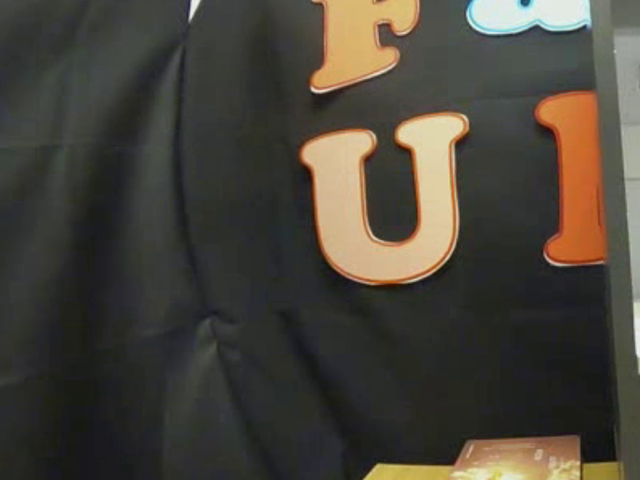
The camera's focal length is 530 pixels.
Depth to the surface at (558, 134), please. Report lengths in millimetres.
727

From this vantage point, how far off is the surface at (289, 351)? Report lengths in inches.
40.0

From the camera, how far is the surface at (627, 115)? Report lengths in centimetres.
54.1

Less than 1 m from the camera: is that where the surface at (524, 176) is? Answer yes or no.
yes

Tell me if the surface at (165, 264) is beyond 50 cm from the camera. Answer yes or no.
yes

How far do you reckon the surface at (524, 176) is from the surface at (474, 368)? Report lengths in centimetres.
36.7

